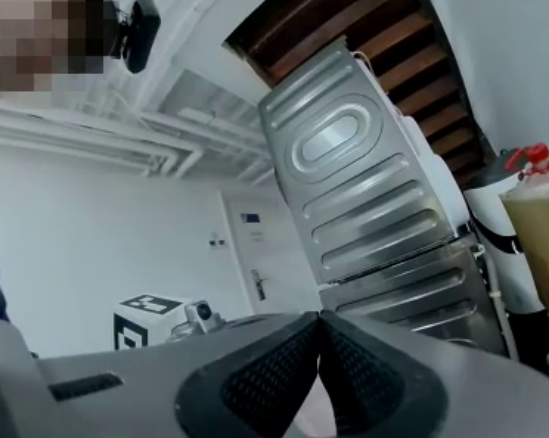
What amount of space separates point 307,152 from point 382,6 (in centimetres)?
124.2

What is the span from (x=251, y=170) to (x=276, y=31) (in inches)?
67.75

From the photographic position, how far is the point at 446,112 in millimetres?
1394

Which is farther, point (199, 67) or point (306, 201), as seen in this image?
point (199, 67)

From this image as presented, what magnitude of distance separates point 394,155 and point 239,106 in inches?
73.85

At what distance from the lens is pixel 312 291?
294.0 centimetres

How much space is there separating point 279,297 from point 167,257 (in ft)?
4.275

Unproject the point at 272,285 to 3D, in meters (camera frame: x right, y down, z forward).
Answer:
(-0.037, 0.765, 2.562)

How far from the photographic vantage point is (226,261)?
2298mm

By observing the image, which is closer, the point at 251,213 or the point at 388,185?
the point at 388,185

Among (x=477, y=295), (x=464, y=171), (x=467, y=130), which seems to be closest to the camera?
(x=477, y=295)

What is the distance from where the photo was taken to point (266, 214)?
299.3cm

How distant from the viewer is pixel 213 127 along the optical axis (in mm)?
1917

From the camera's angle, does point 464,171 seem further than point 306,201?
Yes

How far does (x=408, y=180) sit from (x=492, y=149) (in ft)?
6.509

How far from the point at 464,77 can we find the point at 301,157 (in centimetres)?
165.7

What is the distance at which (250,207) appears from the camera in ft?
9.350

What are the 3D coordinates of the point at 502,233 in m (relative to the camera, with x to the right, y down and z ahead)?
(1.119, 0.104, 0.756)

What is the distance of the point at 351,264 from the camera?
66.9 cm

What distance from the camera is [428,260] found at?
51.6 centimetres

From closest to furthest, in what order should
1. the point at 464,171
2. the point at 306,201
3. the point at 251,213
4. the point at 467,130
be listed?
the point at 306,201, the point at 467,130, the point at 464,171, the point at 251,213

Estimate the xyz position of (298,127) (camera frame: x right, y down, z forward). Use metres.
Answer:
(0.085, -0.349, 0.802)

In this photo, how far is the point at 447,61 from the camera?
3.508 feet
